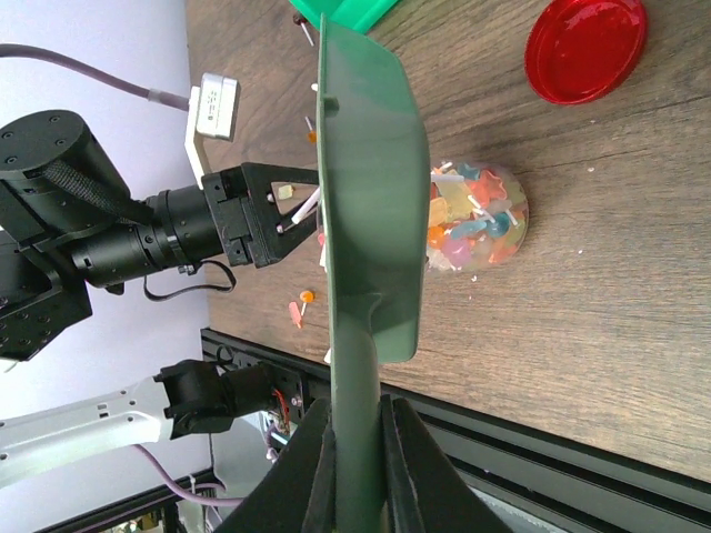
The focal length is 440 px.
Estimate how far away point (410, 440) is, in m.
0.071
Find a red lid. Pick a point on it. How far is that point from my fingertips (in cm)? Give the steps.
Where the fingertips would meet: pixel (360, 422), depth ≈ 9.5 cm
Red lid: pixel (586, 43), depth ≈ 25.0 cm
Ahead = object depth − fingertip depth = 25.0 − 9.5 = 15.5 cm
Right of the fingertips ≈ 13.4 cm
Down from the fingertips ≈ -16.4 cm
Distance = √(ahead² + right² + down²) = √(15.5² + 13.4² + (-16.4)²) = 26.2 cm
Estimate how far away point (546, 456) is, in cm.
29.4
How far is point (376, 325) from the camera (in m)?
0.116
